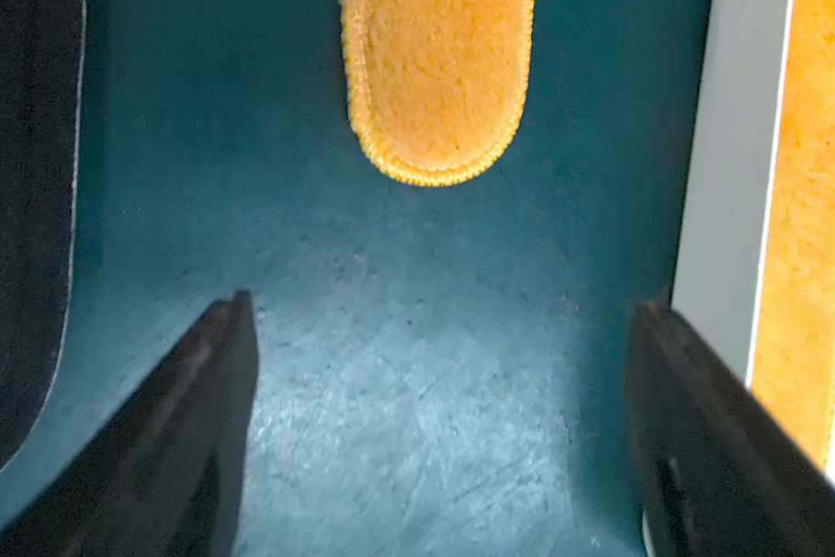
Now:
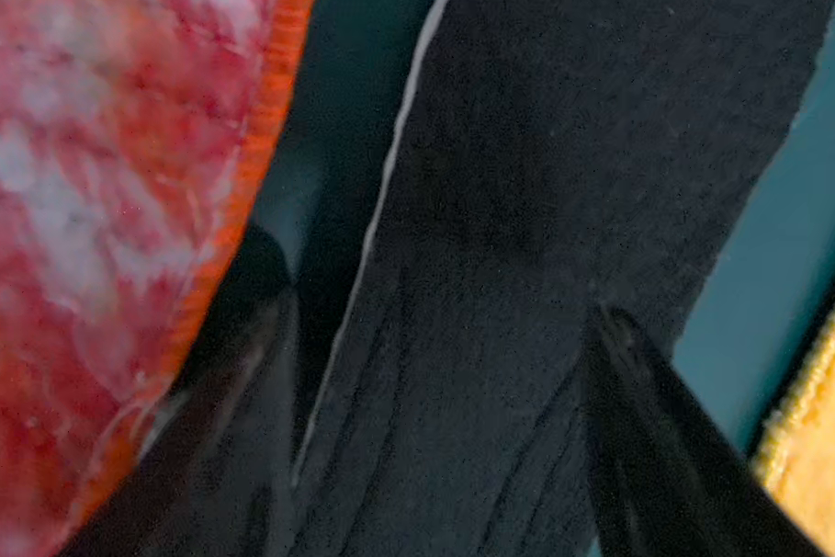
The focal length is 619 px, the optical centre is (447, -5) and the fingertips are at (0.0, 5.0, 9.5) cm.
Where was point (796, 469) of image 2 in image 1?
[376, 28]
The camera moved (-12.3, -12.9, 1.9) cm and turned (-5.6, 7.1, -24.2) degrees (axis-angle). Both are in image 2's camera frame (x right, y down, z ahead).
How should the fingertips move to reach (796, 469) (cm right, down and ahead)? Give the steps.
Same point in image 1: (376, 28)
Lens distortion: small
Corrected for the turn = (376, 28) rotated by (5.6, -7.1, 24.2) degrees = (304, -80)
Shift in y = -80 − 469 = -549 px
Pixels from centre = -80 − (-5) = -75 px
Depth = (focal length × move down − pixels from centre × move ahead) / shift = (619 × (-12.9) − (-75) × 1.9) / (-549) = (-7985.1 − (-142.5)) / (-549) = -7842.6 / (-549) = 14.3 cm
Right of the camera ≈ 8.1 cm
Down from the camera ≈ 10.3 cm
Offset = (right, down, depth) − fingertips = (8.1, 10.3, 14.3) − (0.0, 5.0, 9.5) = (8.1, 5.3, 4.8) cm
Between the fingers? no
